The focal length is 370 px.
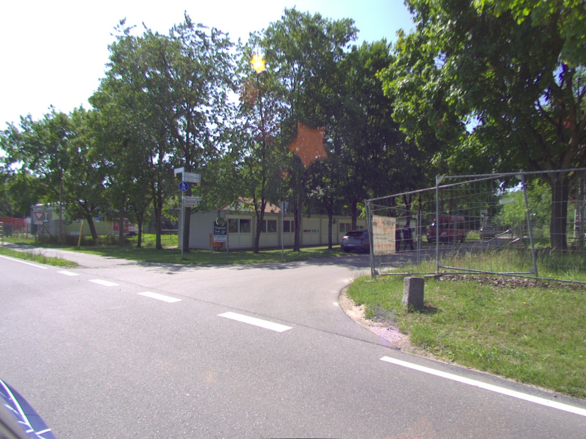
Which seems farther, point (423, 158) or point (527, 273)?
point (423, 158)

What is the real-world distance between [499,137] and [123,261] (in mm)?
15876

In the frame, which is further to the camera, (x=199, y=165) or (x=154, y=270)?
(x=199, y=165)

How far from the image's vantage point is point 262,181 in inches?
874

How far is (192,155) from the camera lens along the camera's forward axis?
80.1 feet

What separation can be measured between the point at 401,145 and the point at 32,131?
31.9 metres

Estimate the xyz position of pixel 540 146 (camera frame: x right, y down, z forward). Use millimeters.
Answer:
(7224, -2060, 10457)

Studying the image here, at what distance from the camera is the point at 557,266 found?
717 centimetres

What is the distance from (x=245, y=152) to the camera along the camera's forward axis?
2311cm

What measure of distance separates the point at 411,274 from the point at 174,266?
9334mm

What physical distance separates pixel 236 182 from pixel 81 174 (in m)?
16.6

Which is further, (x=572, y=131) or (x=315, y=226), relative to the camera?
(x=315, y=226)

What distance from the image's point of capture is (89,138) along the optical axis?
91.6ft

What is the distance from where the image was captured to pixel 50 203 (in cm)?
4000

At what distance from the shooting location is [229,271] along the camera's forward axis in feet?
40.2

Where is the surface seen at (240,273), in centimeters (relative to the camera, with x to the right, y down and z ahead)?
(-165, 166, 1169)

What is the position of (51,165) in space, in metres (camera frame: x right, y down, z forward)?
(-21.25, -4.65, 32.84)

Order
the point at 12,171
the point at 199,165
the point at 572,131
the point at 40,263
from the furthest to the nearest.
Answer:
the point at 12,171, the point at 199,165, the point at 40,263, the point at 572,131

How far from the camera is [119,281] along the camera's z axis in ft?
32.9

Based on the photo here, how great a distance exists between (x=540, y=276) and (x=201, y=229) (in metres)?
25.2

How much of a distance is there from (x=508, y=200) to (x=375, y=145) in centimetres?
2384

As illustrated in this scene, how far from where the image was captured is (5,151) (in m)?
35.3

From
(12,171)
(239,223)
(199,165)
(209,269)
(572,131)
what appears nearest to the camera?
(572,131)
